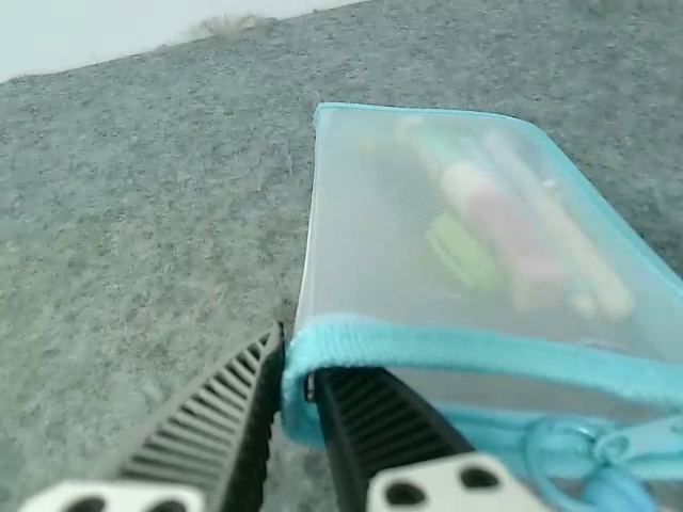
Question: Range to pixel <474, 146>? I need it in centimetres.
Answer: 21.6 cm

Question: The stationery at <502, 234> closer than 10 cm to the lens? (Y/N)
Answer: N

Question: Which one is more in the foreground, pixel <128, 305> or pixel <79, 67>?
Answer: pixel <128, 305>

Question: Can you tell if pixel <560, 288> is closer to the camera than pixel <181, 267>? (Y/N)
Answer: Y

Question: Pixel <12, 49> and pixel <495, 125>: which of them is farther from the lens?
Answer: pixel <12, 49>

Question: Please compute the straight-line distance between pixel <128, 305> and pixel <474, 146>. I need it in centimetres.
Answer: 16.8 cm

